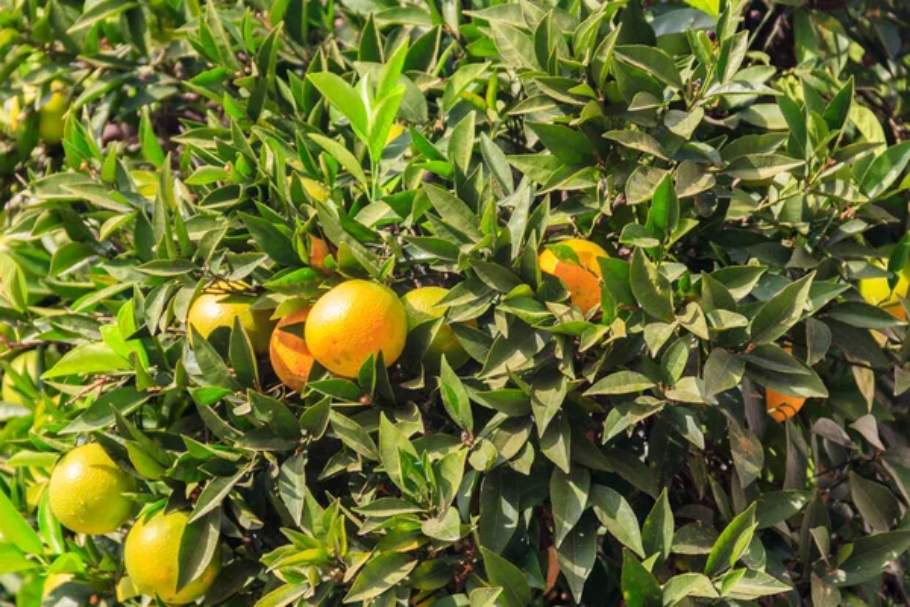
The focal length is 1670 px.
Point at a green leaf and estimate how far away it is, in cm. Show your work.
Location: (88, 361)
Endpoints: (41, 375), (125, 358)
Apparent size = sqrt((125 - 41)**2 + (375 - 358)**2) = 86 px
Real size ~ 6.8 cm
Distance from the camera = focal length * real size / apparent size = 1670 * 6.8 / 86 = 132.0 cm
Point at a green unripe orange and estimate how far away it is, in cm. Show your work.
Location: (90, 490)
Endpoints: (70, 451), (109, 531)
Apparent size = sqrt((109 - 70)**2 + (531 - 451)**2) = 89 px
Real size ~ 7.1 cm
Distance from the camera = focal length * real size / apparent size = 1670 * 7.1 / 89 = 133.2 cm
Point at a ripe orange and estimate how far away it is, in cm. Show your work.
Location: (357, 327)
Endpoints: (308, 345), (404, 307)
Apparent size = sqrt((404 - 308)**2 + (345 - 307)**2) = 103 px
Real size ~ 7.4 cm
Distance from the camera = focal length * real size / apparent size = 1670 * 7.4 / 103 = 120.0 cm
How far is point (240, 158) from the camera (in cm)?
128.4
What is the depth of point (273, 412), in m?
1.227
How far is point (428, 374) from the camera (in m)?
1.248
